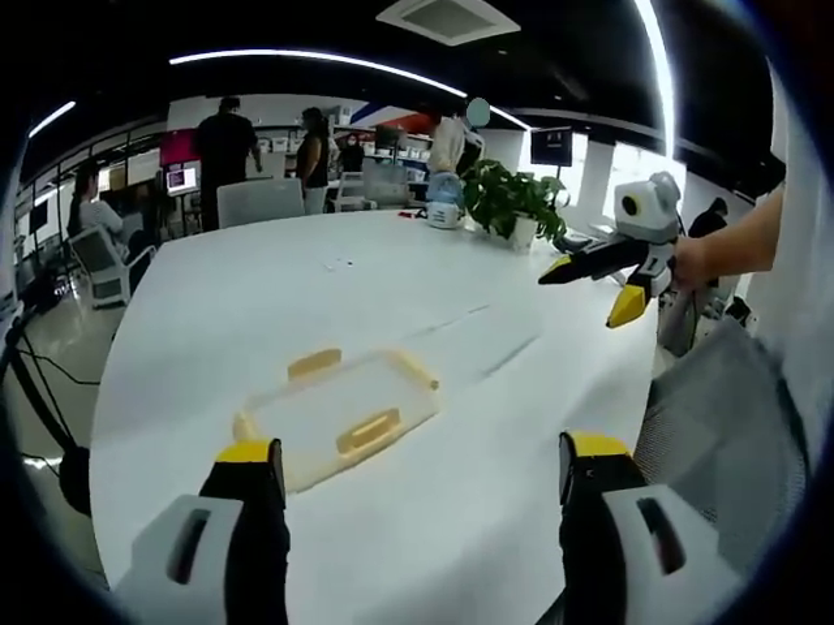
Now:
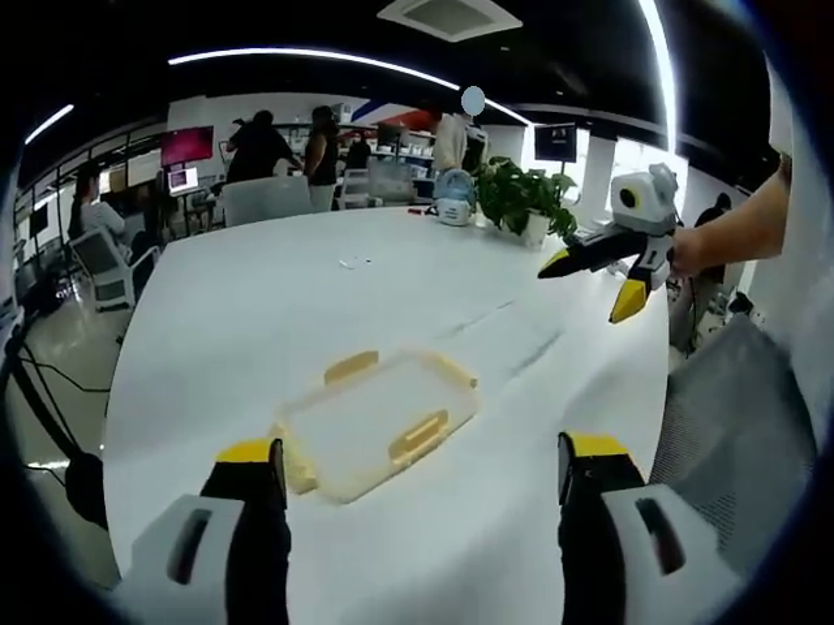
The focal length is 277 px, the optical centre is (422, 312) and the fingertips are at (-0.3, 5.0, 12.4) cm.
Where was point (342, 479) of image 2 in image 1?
[295, 470]
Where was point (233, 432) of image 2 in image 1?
[212, 421]
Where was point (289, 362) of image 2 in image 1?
[262, 358]
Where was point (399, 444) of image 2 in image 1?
[346, 439]
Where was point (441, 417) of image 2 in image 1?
[391, 415]
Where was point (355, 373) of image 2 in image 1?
[318, 370]
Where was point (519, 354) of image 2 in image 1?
[492, 357]
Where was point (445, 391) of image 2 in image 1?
[406, 391]
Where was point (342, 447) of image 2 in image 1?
[298, 439]
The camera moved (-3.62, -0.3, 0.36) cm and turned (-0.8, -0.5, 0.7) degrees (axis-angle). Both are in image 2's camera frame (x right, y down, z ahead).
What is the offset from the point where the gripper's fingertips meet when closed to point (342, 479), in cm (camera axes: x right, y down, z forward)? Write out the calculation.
In image 1: (295, 470)
Lens distortion: too large to triangulate
Depth by eye ≈ 17.7 cm
Right of the camera ≈ -6.2 cm
Down from the camera ≈ 12.9 cm
From the fingertips = (right, down, depth) − fingertips = (-6.2, 12.9, 17.7) − (-0.3, 5.0, 12.4) = (-5.9, 7.9, 5.3) cm
Between the fingers? no
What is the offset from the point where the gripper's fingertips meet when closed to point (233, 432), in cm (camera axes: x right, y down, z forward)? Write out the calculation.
In image 1: (212, 421)
Lens distortion: too large to triangulate
Depth by eye ≈ 18.8 cm
Right of the camera ≈ -17.0 cm
Down from the camera ≈ 10.9 cm
From the fingertips = (right, down, depth) − fingertips = (-17.0, 10.9, 18.8) − (-0.3, 5.0, 12.4) = (-16.7, 5.9, 6.4) cm
Between the fingers? no
